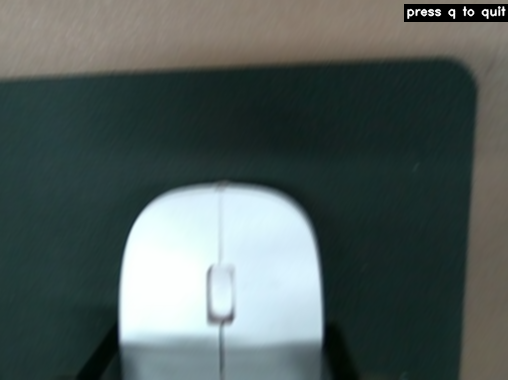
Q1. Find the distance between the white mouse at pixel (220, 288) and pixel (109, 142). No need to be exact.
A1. 5 centimeters

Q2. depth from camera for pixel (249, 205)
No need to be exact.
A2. 14 centimeters

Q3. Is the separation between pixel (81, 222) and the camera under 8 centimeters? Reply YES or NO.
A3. NO

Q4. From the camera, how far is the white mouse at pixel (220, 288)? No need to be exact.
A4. 14 centimeters

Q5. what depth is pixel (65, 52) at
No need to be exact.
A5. 14 centimeters

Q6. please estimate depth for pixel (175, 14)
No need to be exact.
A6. 14 centimeters

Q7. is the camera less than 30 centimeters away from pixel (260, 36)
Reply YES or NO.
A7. YES

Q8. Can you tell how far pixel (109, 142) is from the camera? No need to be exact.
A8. 14 centimeters

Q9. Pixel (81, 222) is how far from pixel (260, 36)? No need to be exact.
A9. 8 centimeters

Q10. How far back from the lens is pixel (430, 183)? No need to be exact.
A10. 15 centimeters

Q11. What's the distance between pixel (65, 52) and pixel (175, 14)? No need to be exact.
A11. 3 centimeters

